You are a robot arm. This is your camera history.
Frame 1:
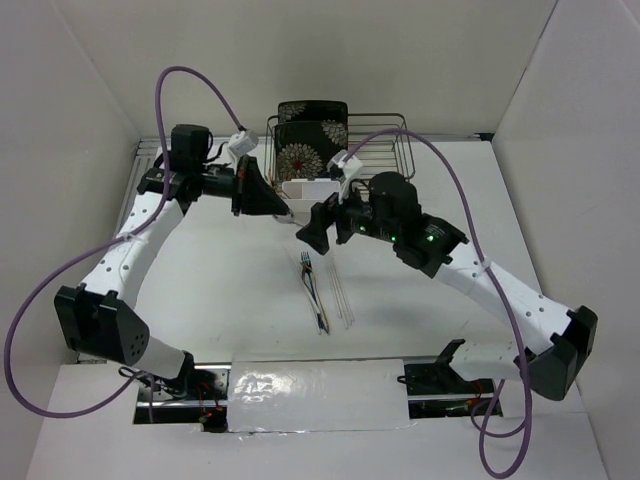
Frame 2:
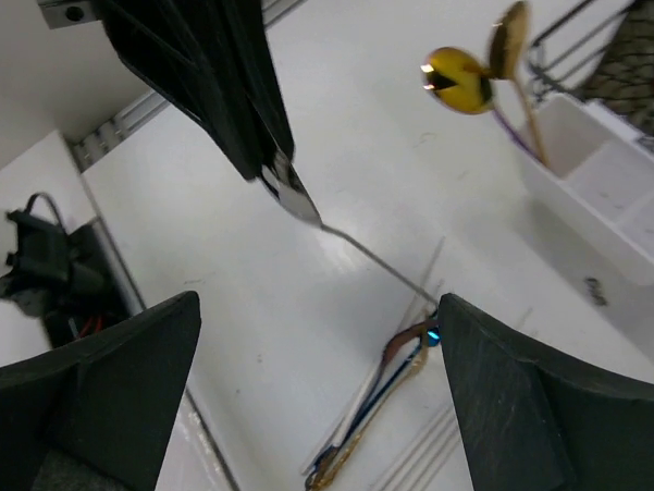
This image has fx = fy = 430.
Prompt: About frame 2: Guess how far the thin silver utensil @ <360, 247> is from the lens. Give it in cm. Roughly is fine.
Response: Approximately 47 centimeters

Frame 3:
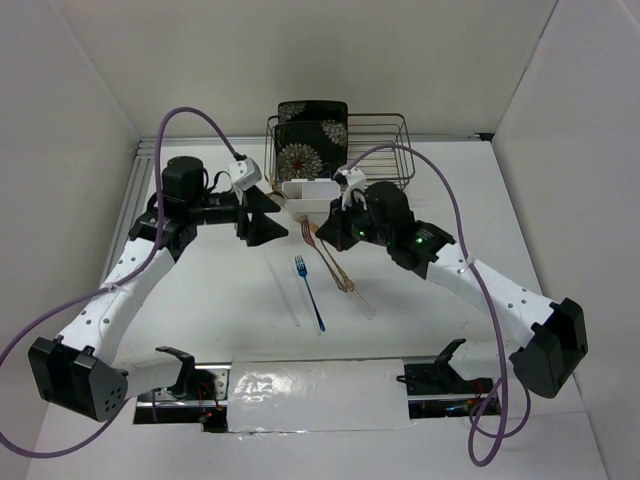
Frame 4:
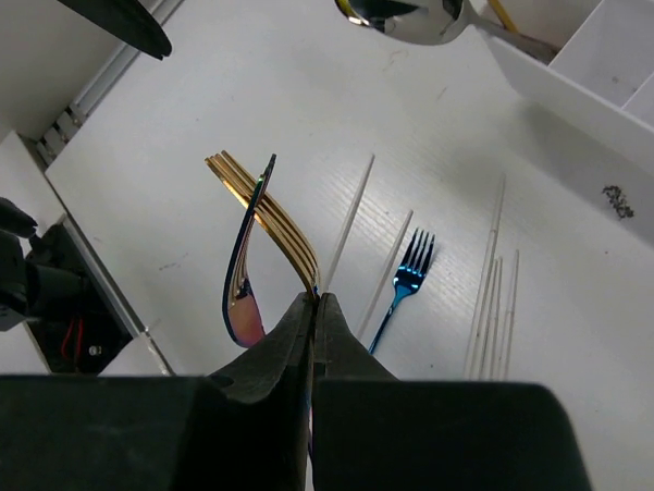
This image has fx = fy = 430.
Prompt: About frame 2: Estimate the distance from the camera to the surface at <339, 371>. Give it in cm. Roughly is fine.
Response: Approximately 43 centimeters

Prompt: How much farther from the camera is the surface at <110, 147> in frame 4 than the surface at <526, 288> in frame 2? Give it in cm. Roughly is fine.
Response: 14 centimeters

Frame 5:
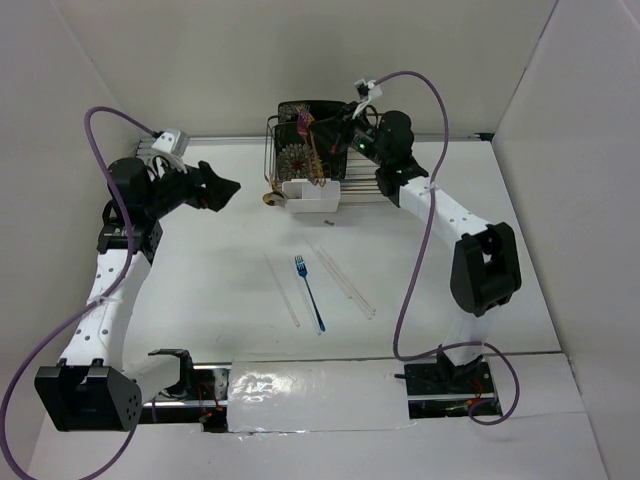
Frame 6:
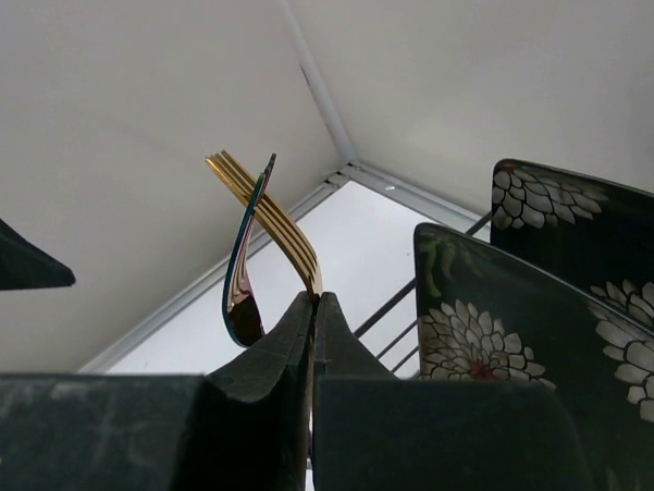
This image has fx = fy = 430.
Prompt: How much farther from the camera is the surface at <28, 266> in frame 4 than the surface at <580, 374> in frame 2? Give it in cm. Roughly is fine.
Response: 36 centimeters

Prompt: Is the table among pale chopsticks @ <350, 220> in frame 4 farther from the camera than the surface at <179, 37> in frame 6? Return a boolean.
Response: False

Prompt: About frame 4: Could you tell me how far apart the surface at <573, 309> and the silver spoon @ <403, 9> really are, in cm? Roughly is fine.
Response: Approximately 25 centimeters

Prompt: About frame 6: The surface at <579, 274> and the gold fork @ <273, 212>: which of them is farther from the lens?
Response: The surface at <579, 274>

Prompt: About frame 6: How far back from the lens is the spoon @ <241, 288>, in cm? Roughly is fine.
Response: Approximately 14 centimeters

